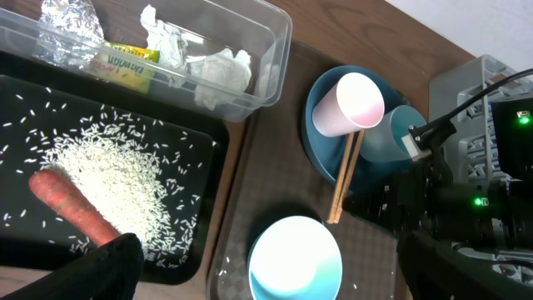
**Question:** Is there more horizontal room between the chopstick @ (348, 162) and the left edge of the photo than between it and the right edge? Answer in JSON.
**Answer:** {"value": "yes"}

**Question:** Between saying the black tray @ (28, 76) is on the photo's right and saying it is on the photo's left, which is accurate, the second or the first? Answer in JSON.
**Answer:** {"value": "the second"}

